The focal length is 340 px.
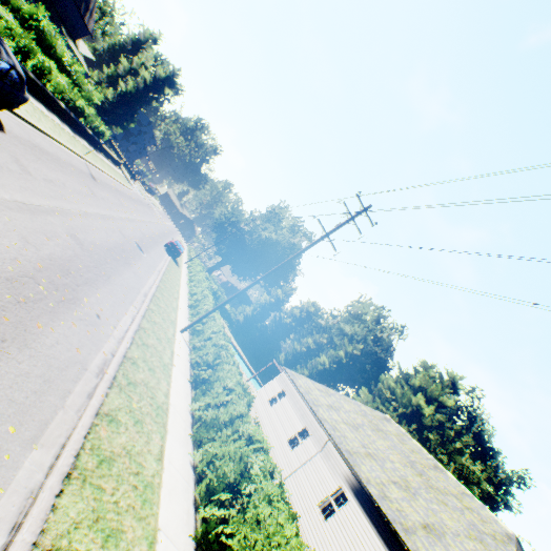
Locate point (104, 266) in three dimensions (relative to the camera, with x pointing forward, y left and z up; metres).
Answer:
(11.76, 6.01, 0.34)

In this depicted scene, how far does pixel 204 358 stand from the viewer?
1385 centimetres

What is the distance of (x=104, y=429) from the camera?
19.2 ft

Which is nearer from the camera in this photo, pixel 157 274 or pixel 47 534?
pixel 47 534

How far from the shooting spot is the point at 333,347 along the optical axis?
6591cm

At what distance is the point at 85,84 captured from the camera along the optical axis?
25.5 metres

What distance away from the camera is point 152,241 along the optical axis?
96.4 feet

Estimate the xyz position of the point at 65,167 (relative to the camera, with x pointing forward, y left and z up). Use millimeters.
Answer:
(15233, 9730, 5015)

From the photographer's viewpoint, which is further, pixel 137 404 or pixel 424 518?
pixel 424 518

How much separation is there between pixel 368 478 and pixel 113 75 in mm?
77226

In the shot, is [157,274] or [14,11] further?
[14,11]

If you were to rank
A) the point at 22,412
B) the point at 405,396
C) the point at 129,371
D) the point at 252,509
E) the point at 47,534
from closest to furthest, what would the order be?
the point at 47,534
the point at 22,412
the point at 252,509
the point at 129,371
the point at 405,396

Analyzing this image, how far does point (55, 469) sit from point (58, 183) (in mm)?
11438

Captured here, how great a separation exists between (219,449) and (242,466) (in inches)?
39.8

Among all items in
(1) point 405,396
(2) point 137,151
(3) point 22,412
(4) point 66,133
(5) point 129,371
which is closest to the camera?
(3) point 22,412

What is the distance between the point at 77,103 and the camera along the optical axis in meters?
23.1

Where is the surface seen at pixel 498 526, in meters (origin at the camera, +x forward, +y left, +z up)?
(16.38, -10.35, -11.58)

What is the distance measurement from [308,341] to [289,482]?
36786 mm

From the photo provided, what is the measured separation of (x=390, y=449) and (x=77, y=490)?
19805 millimetres

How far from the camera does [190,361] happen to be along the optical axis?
48.9 feet

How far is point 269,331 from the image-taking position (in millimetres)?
53714

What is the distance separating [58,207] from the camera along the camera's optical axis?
1083 cm

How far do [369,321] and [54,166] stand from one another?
59645 millimetres
